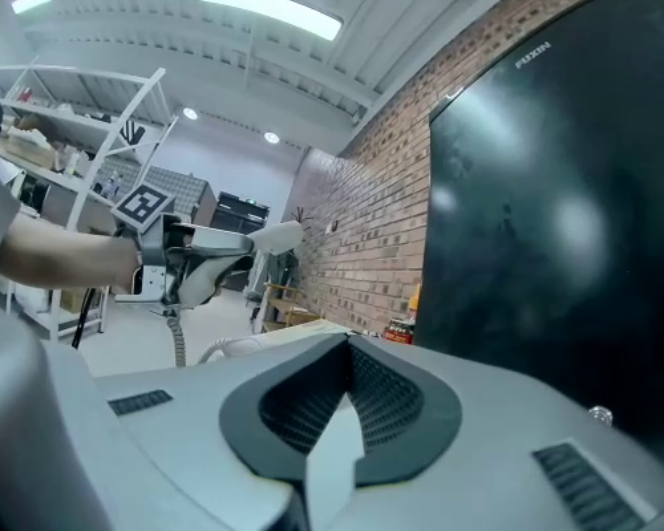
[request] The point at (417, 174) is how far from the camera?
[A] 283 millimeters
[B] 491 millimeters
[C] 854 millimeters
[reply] C
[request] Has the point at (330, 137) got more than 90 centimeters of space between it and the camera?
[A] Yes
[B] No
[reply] A
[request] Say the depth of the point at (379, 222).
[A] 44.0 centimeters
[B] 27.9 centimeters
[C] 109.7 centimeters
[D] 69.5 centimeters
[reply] C
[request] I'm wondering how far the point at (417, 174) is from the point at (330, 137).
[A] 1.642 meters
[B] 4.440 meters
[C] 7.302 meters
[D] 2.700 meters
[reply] A
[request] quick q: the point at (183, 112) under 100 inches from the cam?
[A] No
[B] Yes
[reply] A
